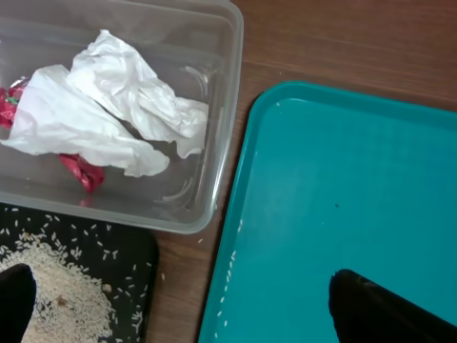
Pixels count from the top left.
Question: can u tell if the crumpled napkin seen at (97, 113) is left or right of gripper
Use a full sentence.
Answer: The side of the gripper that the crumpled napkin seen at (97, 113) is on is the left.

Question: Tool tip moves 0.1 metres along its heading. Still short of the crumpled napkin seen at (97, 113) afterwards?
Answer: Yes.

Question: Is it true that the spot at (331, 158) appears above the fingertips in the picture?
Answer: Yes.

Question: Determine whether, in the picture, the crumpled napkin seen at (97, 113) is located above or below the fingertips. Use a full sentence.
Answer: The crumpled napkin seen at (97, 113) appears above the fingertips in the picture.

